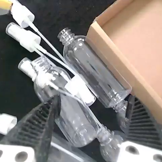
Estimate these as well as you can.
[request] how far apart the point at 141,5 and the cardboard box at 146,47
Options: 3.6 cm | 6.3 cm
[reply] 6.3 cm
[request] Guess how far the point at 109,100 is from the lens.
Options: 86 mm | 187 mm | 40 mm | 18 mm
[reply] 187 mm
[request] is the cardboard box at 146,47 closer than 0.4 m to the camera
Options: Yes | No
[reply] Yes
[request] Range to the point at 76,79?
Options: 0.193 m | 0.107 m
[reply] 0.193 m
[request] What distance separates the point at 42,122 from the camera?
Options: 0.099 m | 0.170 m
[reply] 0.099 m
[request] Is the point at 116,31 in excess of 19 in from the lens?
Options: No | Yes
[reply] No
